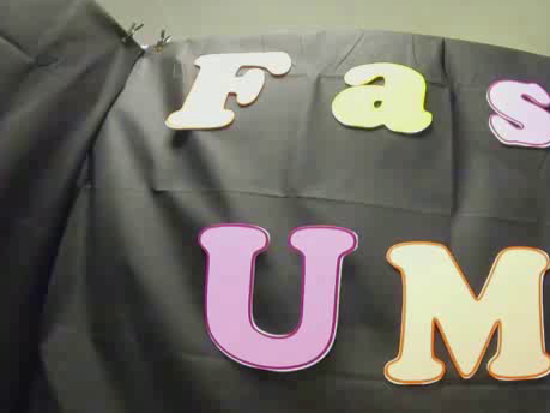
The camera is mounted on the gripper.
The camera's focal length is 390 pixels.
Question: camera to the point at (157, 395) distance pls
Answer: Maybe 698 millimetres.

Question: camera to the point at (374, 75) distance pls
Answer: Maybe 936 millimetres.

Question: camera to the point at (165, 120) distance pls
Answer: Maybe 984 millimetres.

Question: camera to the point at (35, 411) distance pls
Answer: Maybe 643 millimetres.

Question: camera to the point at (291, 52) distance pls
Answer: Maybe 1065 millimetres.

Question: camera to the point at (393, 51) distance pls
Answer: Maybe 994 millimetres.

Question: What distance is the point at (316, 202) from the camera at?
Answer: About 783 millimetres.

